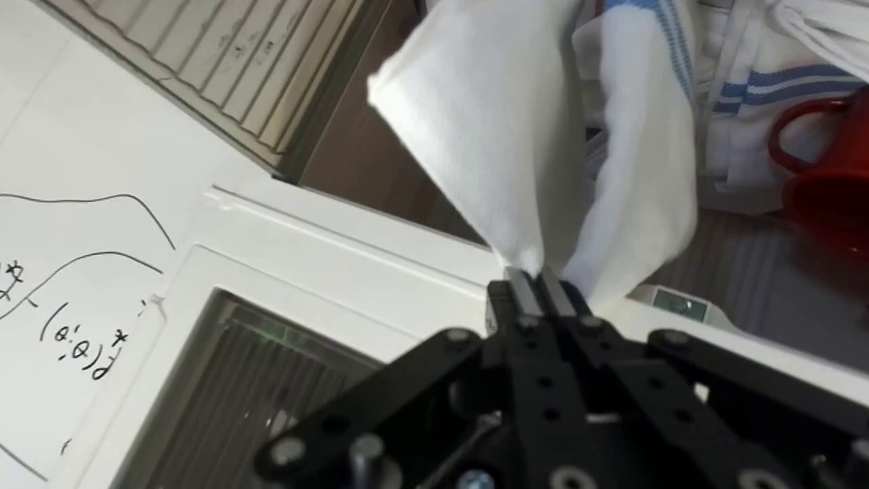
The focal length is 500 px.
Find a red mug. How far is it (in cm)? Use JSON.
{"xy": [834, 170], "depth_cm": 27.3}
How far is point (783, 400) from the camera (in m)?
0.10
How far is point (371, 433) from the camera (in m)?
0.09
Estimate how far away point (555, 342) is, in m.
0.12
